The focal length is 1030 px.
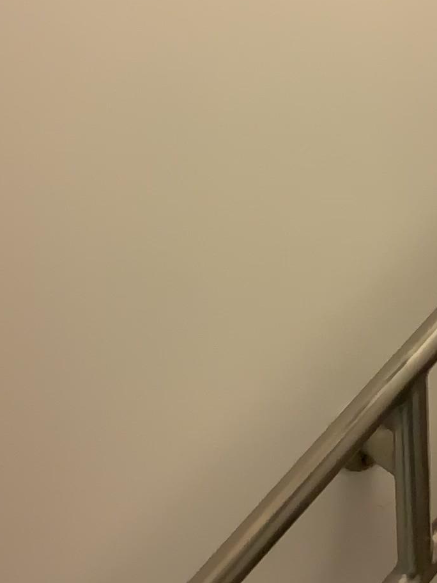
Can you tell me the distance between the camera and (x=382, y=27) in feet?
3.00

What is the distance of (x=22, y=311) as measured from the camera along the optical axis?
33.2 inches

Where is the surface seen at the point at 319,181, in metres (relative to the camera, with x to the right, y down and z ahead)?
(0.09, -0.10, 0.93)

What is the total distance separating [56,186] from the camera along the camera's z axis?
32.4 inches

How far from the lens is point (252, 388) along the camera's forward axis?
3.17 feet

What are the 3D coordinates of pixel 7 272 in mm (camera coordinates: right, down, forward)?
(-165, -16, 828)

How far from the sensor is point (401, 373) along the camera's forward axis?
93cm

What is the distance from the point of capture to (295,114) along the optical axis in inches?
35.5

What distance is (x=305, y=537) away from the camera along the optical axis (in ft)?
3.43

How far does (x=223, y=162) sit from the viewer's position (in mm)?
884

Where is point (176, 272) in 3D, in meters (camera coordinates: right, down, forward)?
(-0.04, -0.02, 0.90)

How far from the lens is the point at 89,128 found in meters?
0.82
